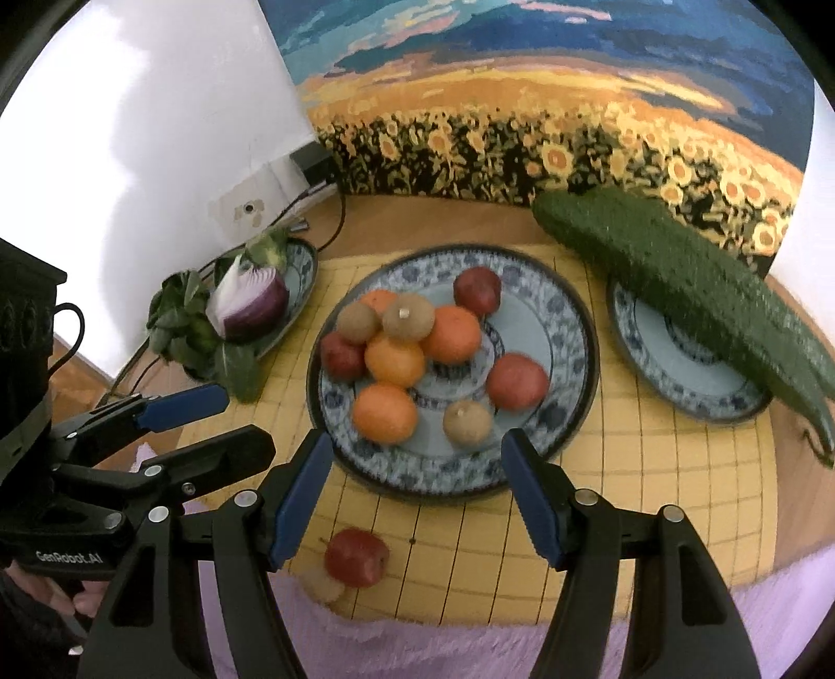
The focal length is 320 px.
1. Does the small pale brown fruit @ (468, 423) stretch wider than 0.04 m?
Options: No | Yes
No
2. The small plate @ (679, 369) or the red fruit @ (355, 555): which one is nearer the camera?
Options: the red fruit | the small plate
the red fruit
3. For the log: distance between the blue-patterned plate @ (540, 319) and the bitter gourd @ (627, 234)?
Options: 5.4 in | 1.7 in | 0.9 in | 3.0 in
3.0 in
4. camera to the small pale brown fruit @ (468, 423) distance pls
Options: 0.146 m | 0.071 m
0.146 m
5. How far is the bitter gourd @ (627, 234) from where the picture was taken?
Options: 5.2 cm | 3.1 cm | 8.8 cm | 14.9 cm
14.9 cm
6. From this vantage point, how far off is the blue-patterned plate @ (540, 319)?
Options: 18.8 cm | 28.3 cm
18.8 cm
